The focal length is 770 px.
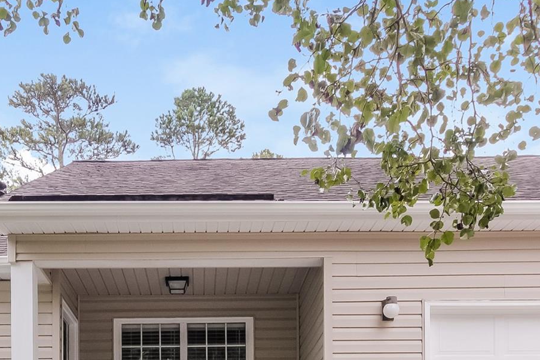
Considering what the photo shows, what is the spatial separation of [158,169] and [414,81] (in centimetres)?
586

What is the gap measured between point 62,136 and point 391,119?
2157 centimetres

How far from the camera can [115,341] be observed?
9345 mm

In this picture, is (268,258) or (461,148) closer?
(461,148)

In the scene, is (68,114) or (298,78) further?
(68,114)

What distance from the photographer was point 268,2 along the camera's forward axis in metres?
4.11

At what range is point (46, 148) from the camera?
24125 mm

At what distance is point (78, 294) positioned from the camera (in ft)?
30.6

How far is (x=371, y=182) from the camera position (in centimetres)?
871

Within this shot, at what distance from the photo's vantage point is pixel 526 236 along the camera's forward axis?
7.40 meters

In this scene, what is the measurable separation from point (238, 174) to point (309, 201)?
2147 millimetres

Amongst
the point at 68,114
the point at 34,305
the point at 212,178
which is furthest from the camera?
the point at 68,114

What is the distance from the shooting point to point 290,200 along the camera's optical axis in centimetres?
709

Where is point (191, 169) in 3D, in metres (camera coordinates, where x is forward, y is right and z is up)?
(9.34, -0.96, 0.12)

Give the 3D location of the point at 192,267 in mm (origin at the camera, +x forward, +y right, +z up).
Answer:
(7308, -750, -837)

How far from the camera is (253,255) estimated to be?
7.28 m

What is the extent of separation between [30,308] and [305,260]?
2626 mm

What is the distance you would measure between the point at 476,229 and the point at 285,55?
11.7 feet

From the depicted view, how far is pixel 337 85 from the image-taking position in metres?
3.94

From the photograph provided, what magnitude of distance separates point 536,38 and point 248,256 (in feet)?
13.5

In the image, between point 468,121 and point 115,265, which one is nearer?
point 468,121

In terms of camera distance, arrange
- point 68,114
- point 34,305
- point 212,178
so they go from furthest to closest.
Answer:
point 68,114
point 212,178
point 34,305

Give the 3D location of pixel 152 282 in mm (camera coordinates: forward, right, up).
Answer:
(8894, -1380, -1206)
